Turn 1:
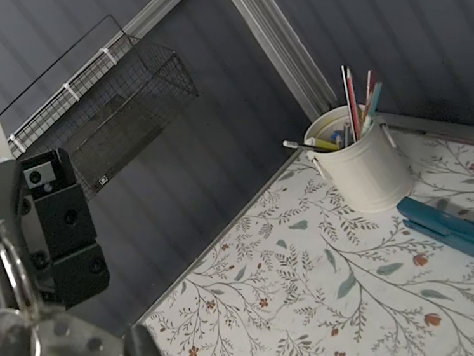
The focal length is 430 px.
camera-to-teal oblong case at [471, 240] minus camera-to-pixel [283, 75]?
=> About -12.7 inches.
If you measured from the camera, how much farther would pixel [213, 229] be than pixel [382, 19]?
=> About 7.6 inches.
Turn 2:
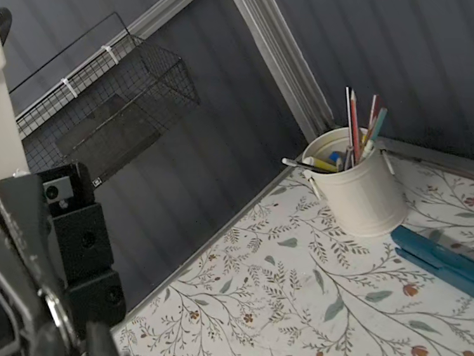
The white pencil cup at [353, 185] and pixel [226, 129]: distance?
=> About 11.0 inches.
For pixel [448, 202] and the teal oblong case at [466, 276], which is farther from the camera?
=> Pixel [448, 202].
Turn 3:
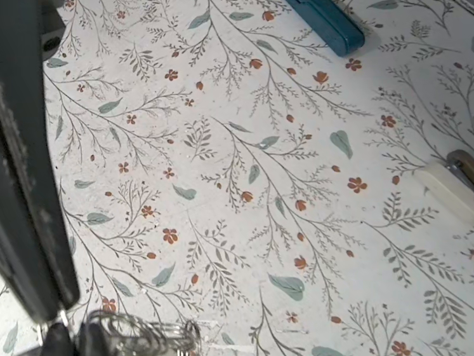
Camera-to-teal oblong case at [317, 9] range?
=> About 22.5 inches.
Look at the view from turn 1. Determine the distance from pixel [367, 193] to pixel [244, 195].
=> About 11.1 inches.
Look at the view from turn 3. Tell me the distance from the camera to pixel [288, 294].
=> About 19.2 inches.
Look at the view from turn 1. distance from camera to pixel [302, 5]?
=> About 31.6 inches.
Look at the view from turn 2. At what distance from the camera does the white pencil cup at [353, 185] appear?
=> About 26.6 inches.
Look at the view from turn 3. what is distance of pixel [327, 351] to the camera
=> About 18.7 inches.
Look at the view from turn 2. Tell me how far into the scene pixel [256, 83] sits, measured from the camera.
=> About 35.2 inches.
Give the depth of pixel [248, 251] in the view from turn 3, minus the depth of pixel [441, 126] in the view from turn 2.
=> -11.4 inches.
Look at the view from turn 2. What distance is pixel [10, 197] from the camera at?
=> About 5.6 inches.
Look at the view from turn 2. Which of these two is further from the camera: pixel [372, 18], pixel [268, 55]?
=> Pixel [268, 55].
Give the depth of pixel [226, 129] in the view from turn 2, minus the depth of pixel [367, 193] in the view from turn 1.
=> 6.6 inches.
